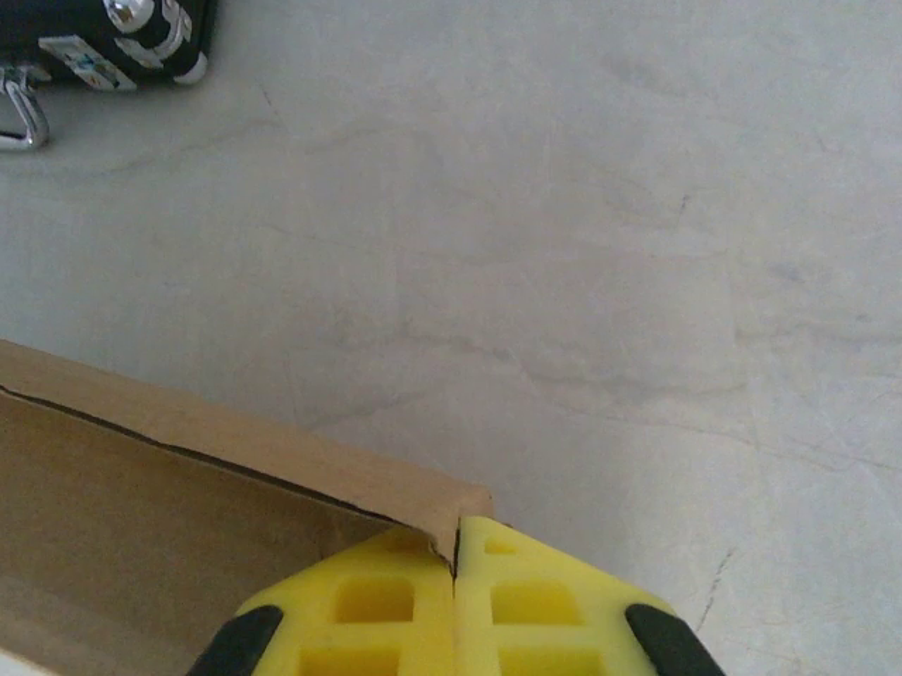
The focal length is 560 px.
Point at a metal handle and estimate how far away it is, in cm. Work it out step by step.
Location: (23, 104)
Endpoints: (24, 68), (24, 149)
Size in the image = 149 − 68 = 81 px
Actual size ≈ 4.6 cm
Depth = focal length × actual size ÷ size in the image = 560 × 4.6 ÷ 81 = 31.8 cm
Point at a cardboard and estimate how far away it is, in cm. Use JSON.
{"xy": [158, 506], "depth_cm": 10.4}
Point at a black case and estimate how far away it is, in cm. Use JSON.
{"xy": [114, 45], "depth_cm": 27.6}
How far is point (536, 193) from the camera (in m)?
0.265
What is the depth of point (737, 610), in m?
0.220
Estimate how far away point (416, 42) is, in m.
0.291
